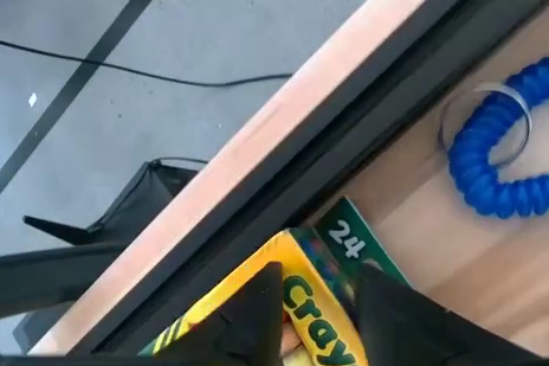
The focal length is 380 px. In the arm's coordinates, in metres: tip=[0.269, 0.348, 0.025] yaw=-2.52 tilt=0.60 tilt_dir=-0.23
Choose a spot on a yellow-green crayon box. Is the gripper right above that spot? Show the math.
Yellow-green crayon box: at (322, 346)
Going straight down, the gripper lands at: (321, 283)
Offset right in the image: about 0.001 m
Offset up in the image: about -0.018 m
Image right, in the arm's axes = (cos(yaw), sin(yaw)) = (cos(-2.52), sin(-2.52)) = (-0.813, -0.582)
Image up, in the arm's axes = (-sin(yaw), cos(yaw)) = (0.582, -0.813)
Move = offset right * image right + offset up * image up = 0.001 * (-0.813, -0.582) + (-0.018) * (0.582, -0.813) = (-0.011, 0.014) m
New position = tip + move = (0.269, 0.348) + (-0.011, 0.014) = (0.258, 0.362) m
Distance to move = sqrt((-0.011)^2 + 0.014^2) = 0.018 m
Lined up (within 0.02 m)? 0.018 < 0.02, so yes
